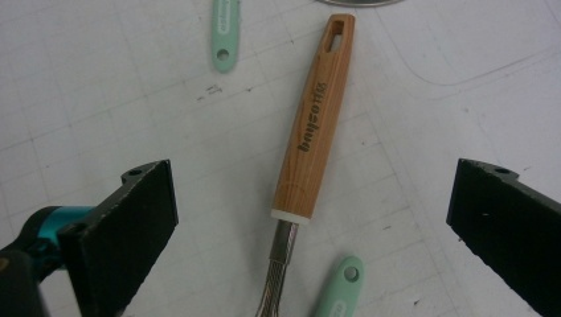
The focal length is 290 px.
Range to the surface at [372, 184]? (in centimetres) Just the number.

16.2

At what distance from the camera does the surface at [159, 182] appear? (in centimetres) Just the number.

8.3

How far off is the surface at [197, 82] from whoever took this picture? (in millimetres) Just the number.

172

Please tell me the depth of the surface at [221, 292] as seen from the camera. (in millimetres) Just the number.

155

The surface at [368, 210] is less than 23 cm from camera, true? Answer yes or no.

yes

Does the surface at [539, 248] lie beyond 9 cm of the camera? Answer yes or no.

no

